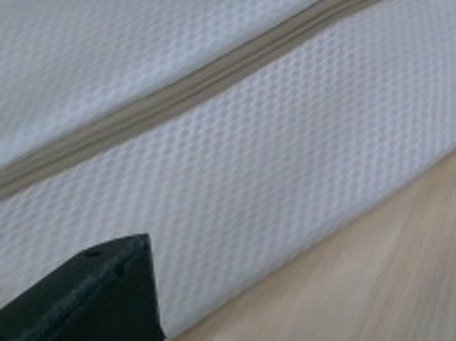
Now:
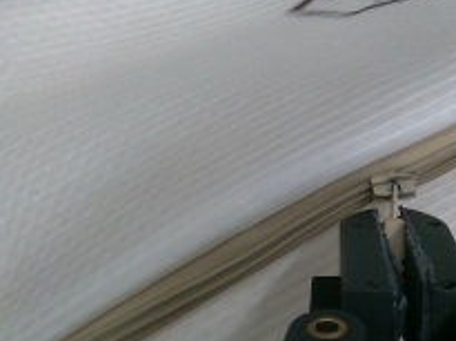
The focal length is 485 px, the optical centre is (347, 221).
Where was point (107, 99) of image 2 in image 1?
[13, 35]
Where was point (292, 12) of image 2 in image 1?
out of view
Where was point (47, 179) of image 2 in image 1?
out of view
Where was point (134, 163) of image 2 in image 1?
[35, 70]
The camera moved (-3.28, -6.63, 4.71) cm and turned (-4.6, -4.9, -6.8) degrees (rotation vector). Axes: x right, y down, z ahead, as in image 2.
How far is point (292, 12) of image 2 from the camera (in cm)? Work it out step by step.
In image 1: out of view, so can't triangulate
Estimated depth: about 16.8 cm
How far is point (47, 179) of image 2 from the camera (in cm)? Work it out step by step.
In image 1: out of view, so can't triangulate
Estimated depth: about 11.6 cm
